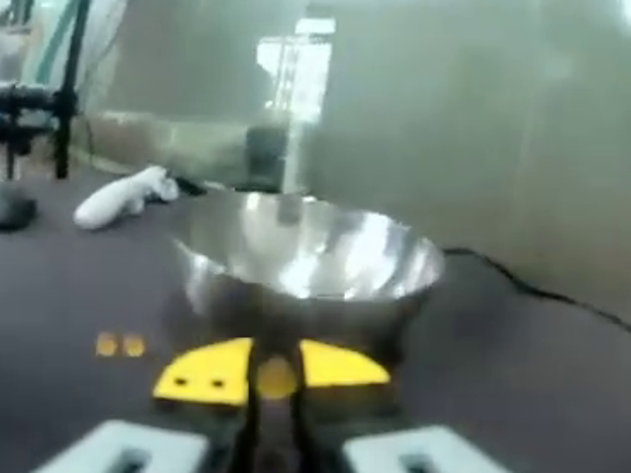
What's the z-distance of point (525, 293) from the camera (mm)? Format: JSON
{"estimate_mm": 426}
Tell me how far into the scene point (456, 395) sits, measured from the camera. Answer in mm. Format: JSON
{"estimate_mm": 236}
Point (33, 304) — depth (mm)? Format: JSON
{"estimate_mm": 217}
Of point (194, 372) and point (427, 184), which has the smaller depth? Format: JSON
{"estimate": "point (194, 372)"}
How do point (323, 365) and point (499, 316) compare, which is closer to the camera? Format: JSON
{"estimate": "point (323, 365)"}
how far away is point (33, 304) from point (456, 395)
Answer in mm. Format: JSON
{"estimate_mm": 328}
